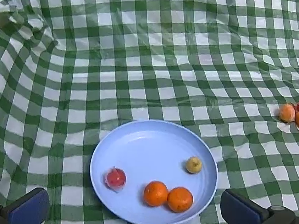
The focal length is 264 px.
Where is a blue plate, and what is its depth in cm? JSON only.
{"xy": [144, 138], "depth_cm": 46.5}
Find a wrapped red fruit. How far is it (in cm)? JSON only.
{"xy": [115, 177], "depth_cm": 38.8}
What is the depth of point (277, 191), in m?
0.394
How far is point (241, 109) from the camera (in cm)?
54.0
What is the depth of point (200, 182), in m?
0.407
